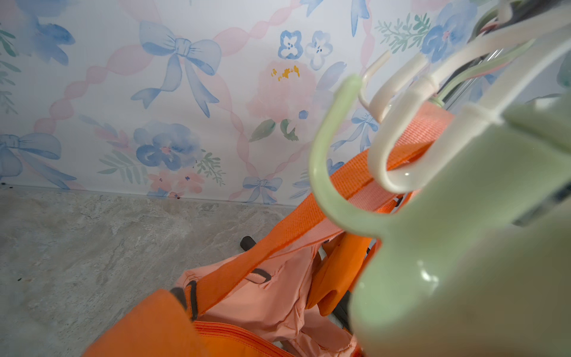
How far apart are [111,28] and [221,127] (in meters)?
0.252

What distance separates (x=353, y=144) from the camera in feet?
2.336

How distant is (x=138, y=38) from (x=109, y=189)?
1.181 feet

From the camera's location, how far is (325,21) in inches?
17.36

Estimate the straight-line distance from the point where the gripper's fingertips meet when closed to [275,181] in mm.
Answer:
619

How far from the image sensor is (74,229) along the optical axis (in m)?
0.422

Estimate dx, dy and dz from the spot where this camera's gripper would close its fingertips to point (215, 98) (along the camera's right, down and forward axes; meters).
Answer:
(-0.156, -0.235, 0.377)

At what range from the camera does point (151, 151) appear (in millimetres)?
501

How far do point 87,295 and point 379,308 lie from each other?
19.77 inches

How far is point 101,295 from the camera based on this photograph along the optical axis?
368 millimetres

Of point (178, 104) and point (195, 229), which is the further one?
point (195, 229)

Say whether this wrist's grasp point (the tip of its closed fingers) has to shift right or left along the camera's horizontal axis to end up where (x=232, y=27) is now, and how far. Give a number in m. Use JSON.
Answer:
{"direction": "left", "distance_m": 0.097}

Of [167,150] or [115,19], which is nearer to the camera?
[115,19]

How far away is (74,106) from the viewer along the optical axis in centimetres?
39.4

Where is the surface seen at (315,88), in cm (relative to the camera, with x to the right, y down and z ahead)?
(9.0, -23.5, 53.4)

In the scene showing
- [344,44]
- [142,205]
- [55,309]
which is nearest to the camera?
[55,309]

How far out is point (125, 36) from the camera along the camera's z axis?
1.164ft

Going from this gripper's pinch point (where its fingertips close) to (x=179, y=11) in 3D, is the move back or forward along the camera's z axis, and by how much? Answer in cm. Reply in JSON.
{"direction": "forward", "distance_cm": 26.2}

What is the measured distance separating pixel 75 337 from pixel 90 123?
1.216ft

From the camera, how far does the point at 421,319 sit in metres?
0.068

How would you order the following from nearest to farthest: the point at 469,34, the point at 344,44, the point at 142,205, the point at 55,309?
the point at 55,309 → the point at 344,44 → the point at 142,205 → the point at 469,34

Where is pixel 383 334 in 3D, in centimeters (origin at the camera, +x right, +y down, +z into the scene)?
(4.1, 5.7, 8.0)

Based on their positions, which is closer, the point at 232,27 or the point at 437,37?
the point at 232,27

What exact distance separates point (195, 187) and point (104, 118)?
10.33 inches

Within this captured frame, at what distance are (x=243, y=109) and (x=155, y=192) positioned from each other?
338mm

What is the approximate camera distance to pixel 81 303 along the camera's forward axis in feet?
1.148

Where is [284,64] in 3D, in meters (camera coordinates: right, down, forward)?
(0.006, -0.260, 0.472)
